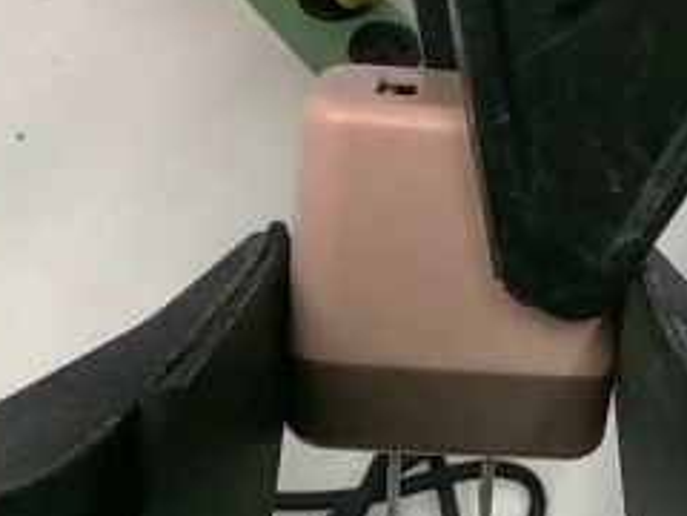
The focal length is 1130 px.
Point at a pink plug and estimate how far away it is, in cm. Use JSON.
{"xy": [410, 239], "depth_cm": 12.8}
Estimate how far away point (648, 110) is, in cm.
11.9
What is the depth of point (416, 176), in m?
0.126
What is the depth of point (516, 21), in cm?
11.5
